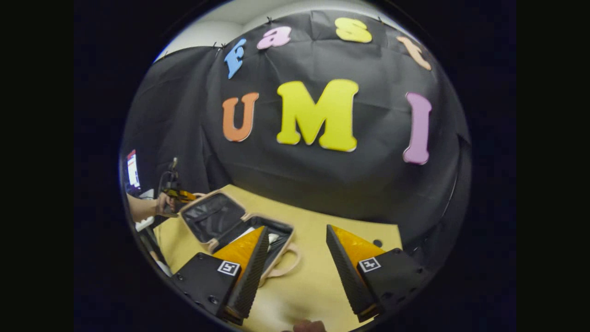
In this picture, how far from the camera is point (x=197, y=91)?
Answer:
57.5 cm
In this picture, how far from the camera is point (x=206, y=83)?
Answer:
56.7 cm
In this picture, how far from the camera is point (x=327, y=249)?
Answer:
49.7 cm
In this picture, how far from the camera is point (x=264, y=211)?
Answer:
72.5 cm
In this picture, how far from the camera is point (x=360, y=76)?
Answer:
42.7 cm
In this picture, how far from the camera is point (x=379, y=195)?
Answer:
59.1 cm
